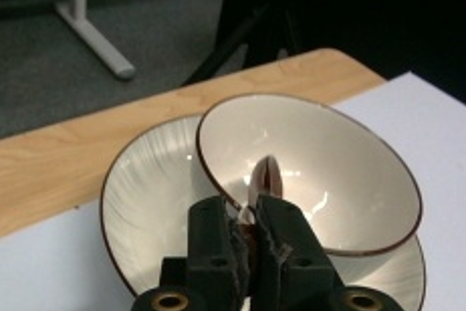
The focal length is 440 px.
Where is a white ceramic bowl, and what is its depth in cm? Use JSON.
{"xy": [350, 184], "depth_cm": 24.8}
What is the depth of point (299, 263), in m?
0.083
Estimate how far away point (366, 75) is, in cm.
48.4
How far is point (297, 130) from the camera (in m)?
0.252
